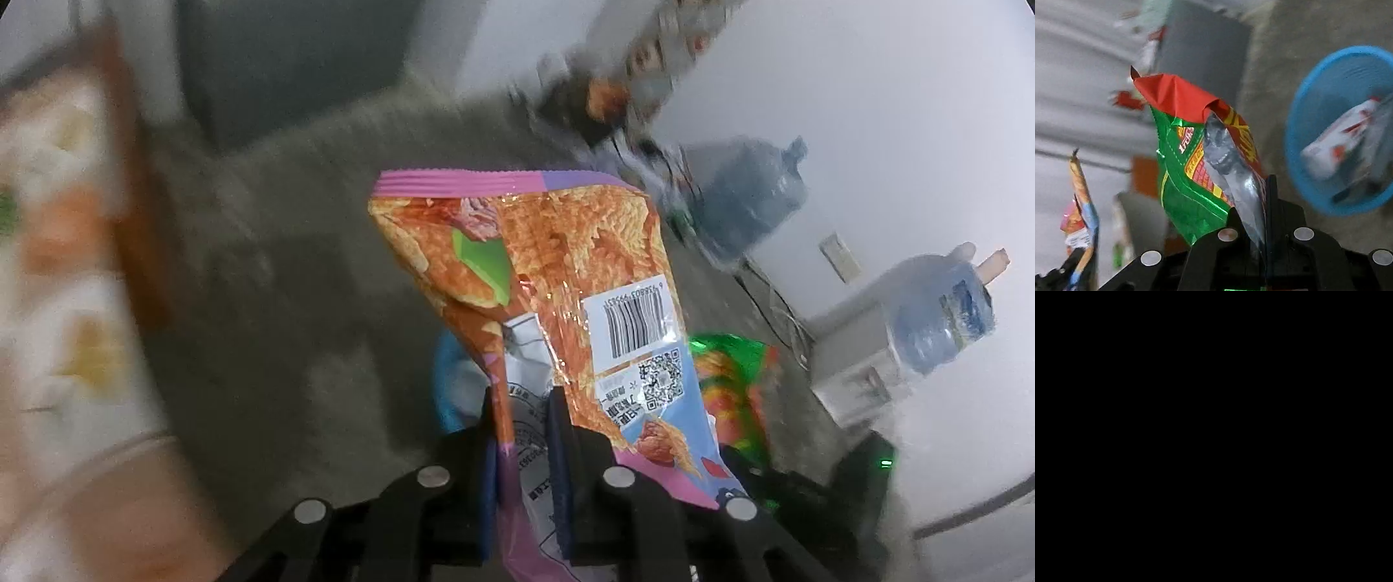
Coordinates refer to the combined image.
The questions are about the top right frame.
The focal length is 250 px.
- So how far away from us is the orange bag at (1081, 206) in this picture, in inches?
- 10.8 inches
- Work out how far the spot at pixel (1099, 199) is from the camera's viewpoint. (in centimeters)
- 131.8 centimeters
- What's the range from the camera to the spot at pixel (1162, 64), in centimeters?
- 101.0 centimeters
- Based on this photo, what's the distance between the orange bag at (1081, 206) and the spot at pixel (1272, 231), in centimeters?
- 26.8 centimeters
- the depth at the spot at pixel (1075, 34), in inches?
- 44.0 inches
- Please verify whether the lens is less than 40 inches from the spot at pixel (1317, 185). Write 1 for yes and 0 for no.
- 1
